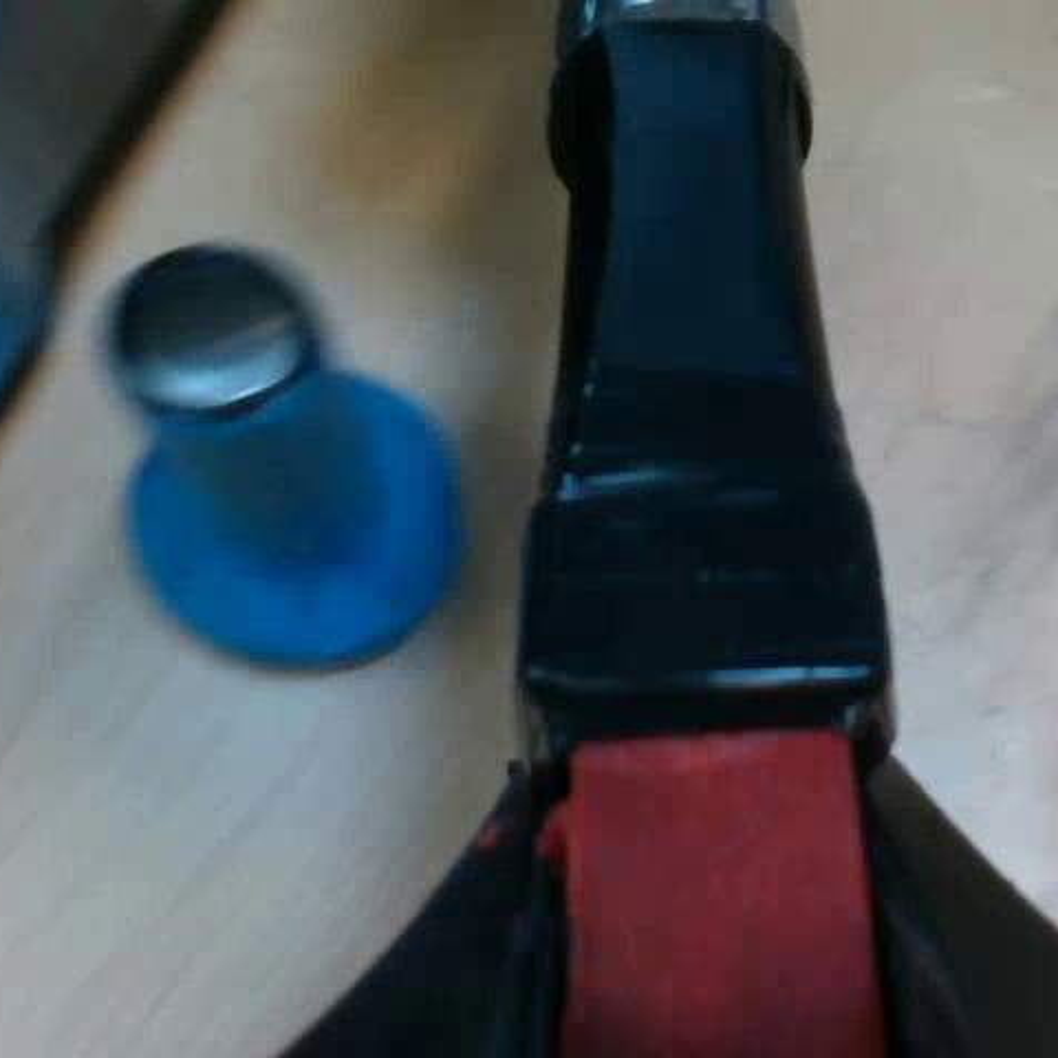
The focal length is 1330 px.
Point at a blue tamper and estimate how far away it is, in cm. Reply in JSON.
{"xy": [296, 519], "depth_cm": 18.2}
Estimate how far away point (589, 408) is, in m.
0.102
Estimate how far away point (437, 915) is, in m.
0.089
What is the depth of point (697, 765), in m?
0.089
